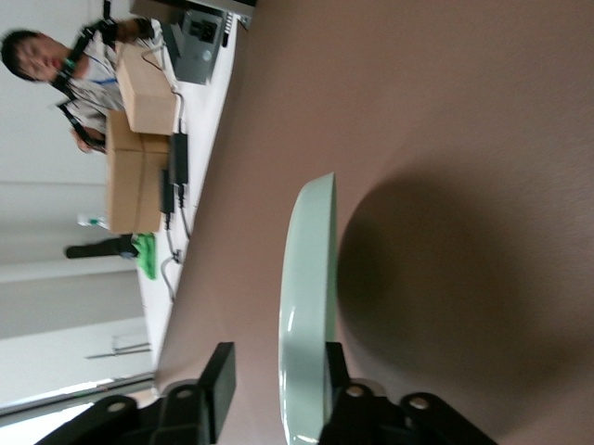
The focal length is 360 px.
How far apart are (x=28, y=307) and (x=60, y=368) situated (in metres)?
0.465

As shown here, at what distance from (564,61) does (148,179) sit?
891 millimetres

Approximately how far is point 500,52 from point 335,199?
0.387ft

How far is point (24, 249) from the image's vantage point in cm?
245.2

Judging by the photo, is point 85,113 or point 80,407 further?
point 85,113

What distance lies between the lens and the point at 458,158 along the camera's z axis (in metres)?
0.212

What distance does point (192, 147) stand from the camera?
71.7cm

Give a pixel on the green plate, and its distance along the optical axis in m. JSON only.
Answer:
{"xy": [308, 279], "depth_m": 0.174}

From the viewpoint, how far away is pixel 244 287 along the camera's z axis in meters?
0.502

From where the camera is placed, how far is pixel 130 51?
975mm

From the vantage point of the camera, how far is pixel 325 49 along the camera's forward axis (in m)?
0.320

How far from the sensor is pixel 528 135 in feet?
0.587

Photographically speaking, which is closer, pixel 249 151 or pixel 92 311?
pixel 249 151

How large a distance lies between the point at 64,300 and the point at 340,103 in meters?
2.835

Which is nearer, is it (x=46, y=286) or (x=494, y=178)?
(x=494, y=178)

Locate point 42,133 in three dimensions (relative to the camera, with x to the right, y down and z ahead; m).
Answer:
(-1.398, -0.508, 1.933)

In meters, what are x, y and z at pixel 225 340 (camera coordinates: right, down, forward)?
(-0.120, 0.184, 0.578)

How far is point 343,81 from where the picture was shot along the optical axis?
0.300 meters
